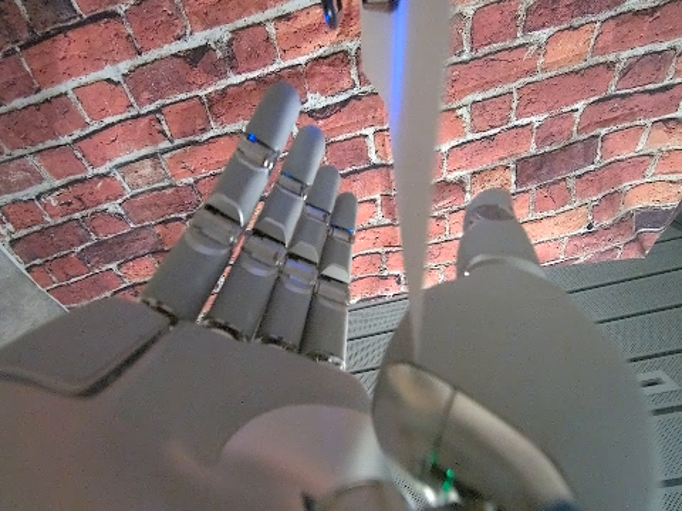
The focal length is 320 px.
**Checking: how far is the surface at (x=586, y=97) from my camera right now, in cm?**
67.1

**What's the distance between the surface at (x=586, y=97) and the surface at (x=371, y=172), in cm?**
43.6

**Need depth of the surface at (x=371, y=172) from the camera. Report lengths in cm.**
68.1

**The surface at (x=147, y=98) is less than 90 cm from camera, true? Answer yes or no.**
Yes

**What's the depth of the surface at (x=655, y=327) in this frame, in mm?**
1488

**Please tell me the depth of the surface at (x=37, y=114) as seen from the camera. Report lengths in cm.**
56.0

